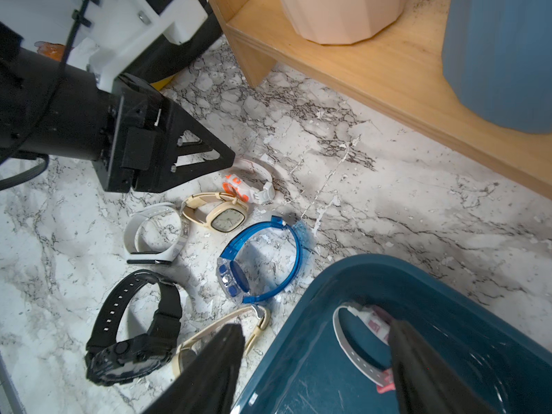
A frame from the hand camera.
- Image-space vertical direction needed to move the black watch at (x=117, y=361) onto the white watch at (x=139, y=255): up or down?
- up
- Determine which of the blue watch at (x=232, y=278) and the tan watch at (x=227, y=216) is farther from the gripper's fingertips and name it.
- the tan watch
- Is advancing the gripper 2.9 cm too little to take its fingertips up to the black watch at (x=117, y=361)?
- yes
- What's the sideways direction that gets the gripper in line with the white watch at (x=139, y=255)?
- left
